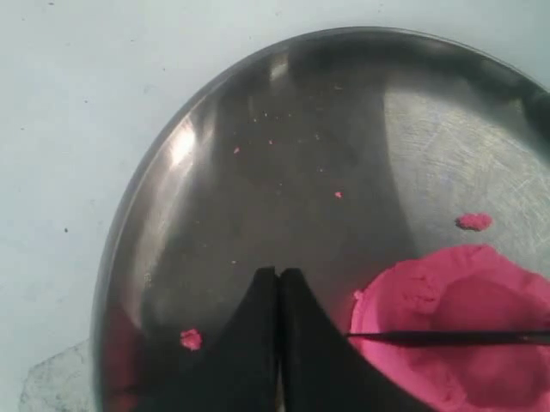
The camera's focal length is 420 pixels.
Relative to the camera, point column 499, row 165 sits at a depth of 21.2 centimeters.
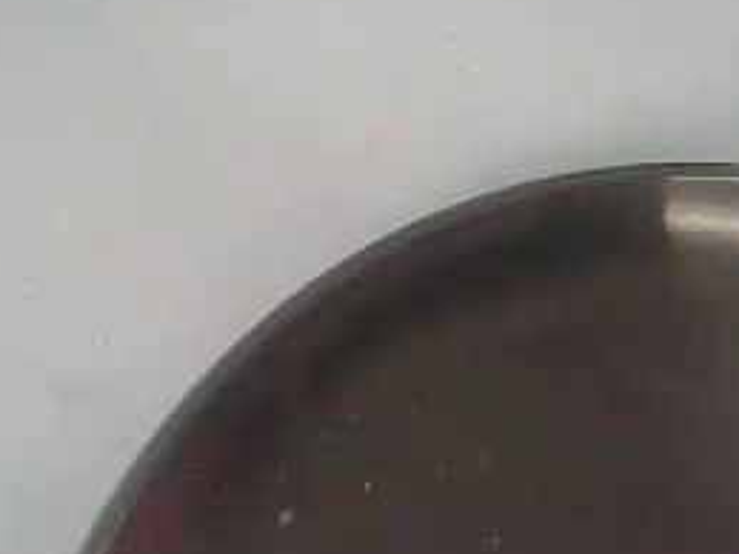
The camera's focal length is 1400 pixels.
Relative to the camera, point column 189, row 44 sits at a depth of 30.5 centimeters.
